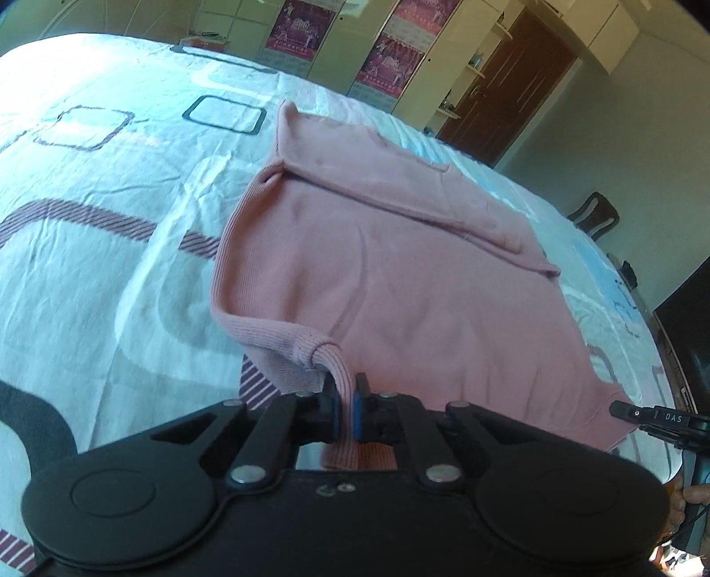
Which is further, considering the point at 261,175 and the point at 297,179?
the point at 297,179

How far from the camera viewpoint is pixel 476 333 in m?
0.300

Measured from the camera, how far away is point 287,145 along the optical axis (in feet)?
1.200

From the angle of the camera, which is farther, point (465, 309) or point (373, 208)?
point (373, 208)

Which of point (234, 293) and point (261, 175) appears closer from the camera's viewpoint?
point (234, 293)

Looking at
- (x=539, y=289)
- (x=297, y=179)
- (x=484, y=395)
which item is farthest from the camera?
(x=539, y=289)

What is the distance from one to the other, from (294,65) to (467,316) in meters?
2.581

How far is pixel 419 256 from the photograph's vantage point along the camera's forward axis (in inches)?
13.42

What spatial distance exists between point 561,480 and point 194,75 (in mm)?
640

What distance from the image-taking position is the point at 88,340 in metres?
0.147

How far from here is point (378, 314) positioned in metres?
0.261

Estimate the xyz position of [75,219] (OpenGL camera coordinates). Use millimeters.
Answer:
(-208, 62, -183)

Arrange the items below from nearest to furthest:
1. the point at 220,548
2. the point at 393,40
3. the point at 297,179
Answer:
the point at 220,548 < the point at 297,179 < the point at 393,40

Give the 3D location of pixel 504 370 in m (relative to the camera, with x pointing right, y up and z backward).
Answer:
(0.149, -0.066, -0.285)

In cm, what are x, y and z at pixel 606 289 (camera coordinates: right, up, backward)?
(68.6, 3.1, -67.8)

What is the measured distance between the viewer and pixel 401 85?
2.259 m

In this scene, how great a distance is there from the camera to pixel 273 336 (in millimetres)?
150

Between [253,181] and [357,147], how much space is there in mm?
235

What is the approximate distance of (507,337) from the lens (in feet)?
1.064

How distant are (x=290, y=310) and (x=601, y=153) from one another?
3304 millimetres

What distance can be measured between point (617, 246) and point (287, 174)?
2.754 meters

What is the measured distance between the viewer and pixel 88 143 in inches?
9.08

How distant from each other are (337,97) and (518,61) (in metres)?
3.179
